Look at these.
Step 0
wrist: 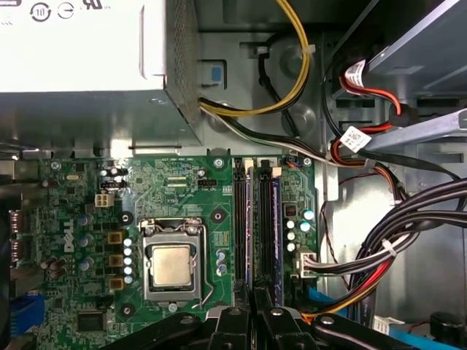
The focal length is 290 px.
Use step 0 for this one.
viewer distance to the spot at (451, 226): 0.259 m
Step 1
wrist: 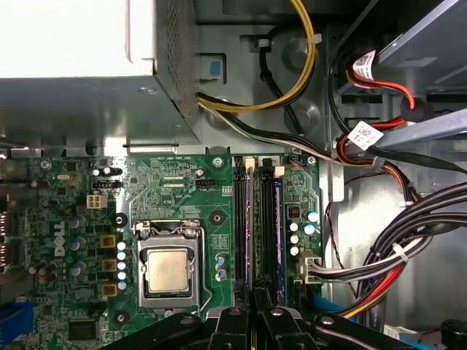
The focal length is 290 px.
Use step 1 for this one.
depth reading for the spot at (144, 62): 0.082 m
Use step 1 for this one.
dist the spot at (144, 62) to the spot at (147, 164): 0.149 m
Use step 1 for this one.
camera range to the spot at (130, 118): 0.137 m
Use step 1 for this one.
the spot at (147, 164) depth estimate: 0.224 m
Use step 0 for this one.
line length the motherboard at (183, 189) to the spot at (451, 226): 0.242 m
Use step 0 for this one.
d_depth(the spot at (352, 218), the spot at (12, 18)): 0.160 m
